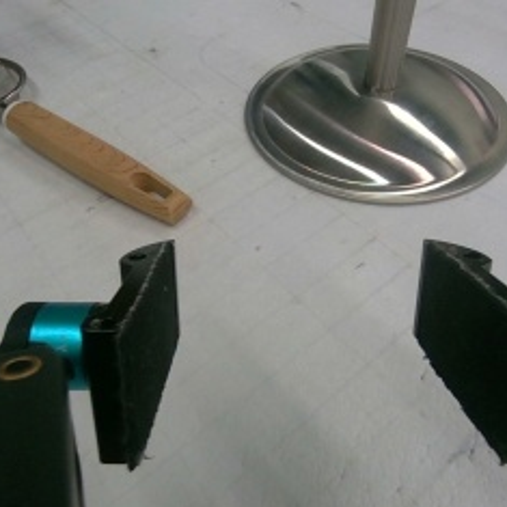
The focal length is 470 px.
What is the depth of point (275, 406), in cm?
16.2
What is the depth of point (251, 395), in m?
0.165
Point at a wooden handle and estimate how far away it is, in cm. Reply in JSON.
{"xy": [108, 169], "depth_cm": 22.3}
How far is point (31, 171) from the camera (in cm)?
25.0
